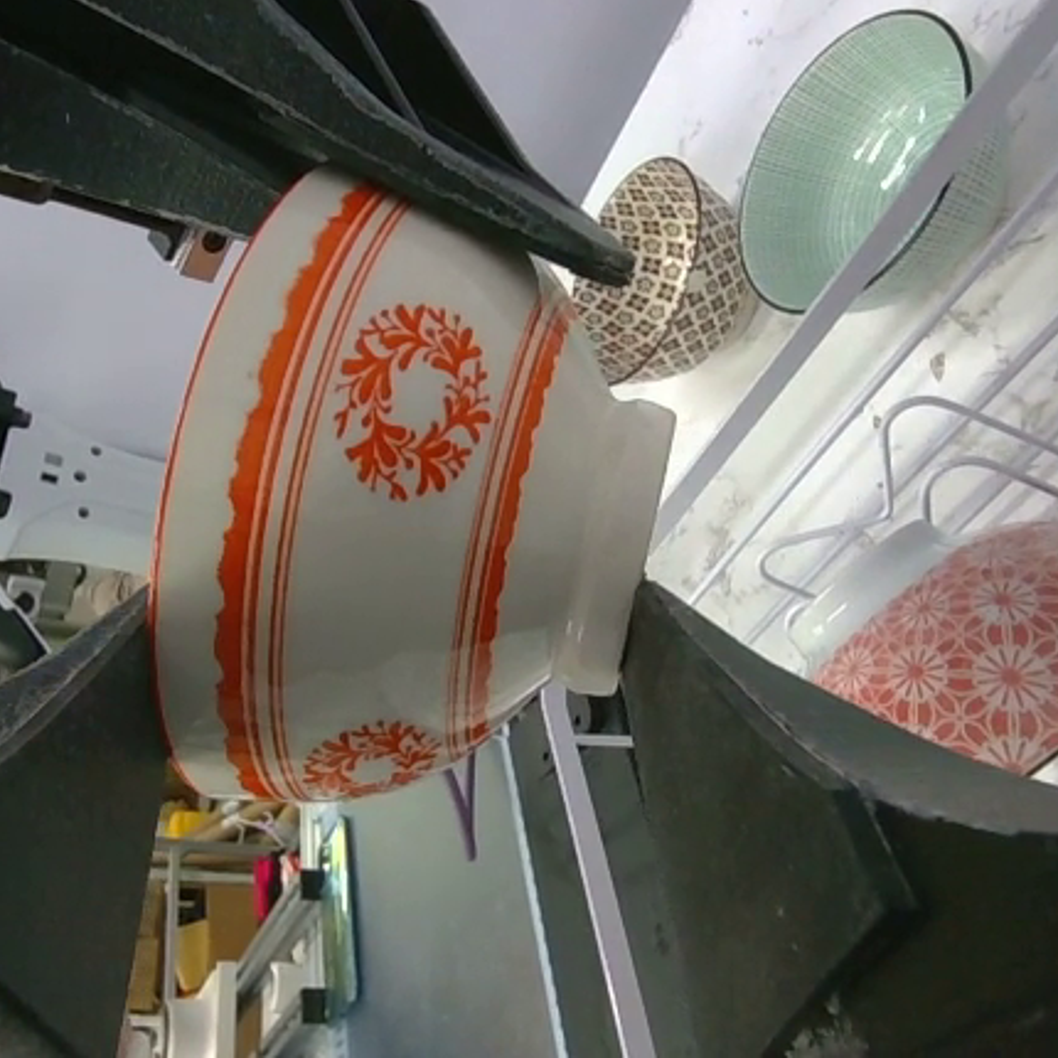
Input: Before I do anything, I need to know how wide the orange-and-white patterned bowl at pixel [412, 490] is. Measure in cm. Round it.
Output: 6
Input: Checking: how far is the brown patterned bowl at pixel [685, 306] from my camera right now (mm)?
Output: 439
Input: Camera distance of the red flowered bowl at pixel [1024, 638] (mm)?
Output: 198
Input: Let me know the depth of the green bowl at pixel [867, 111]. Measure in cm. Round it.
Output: 39
